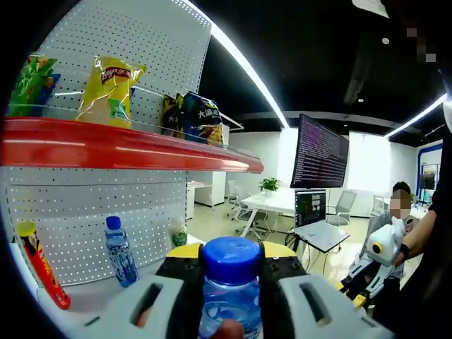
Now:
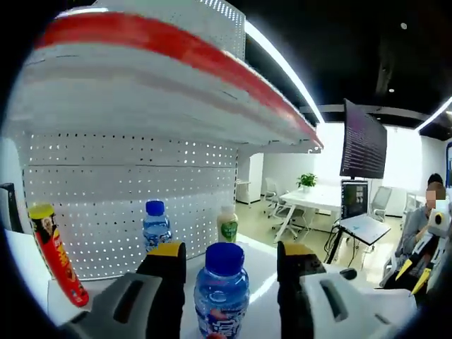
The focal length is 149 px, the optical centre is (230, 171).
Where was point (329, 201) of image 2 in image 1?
[290, 205]
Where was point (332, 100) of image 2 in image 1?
[298, 107]
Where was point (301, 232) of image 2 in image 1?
[265, 235]
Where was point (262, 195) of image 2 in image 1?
[225, 197]
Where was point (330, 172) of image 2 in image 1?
hidden
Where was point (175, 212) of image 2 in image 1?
[132, 224]
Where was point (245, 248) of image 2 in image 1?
hidden
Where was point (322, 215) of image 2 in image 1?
[286, 217]
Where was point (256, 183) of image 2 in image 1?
[220, 186]
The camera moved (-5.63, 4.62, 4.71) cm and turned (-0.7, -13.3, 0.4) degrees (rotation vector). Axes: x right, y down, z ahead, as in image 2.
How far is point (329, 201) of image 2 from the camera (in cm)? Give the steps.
Match in image 1: (290, 205)
Lens distortion: too large to triangulate
Estimated depth ~ 176.5 cm
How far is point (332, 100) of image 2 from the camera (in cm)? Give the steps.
Match in image 1: (298, 107)
Lens distortion: too large to triangulate
Estimated depth ~ 276.0 cm
